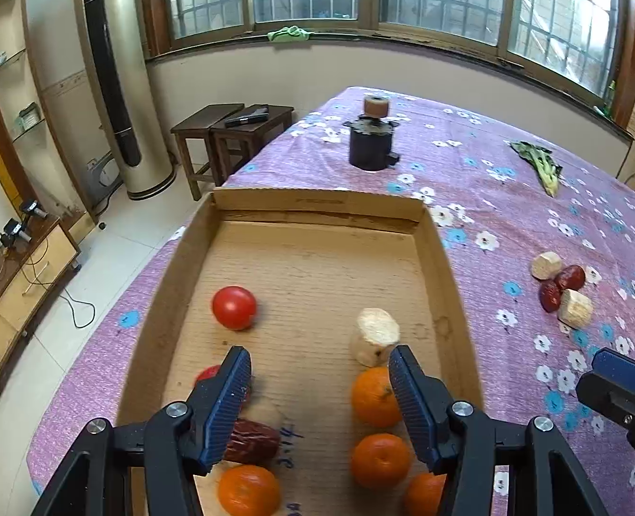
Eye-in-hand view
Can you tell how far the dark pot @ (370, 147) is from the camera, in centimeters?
Around 34.7 cm.

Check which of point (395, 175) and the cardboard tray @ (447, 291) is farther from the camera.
Point (395, 175).

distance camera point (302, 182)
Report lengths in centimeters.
Around 33.9 cm.

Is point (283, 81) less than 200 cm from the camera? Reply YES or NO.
YES.

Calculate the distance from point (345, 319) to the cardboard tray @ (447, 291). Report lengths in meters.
Around 0.080 m.

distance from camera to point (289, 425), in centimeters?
Around 15.6 cm.

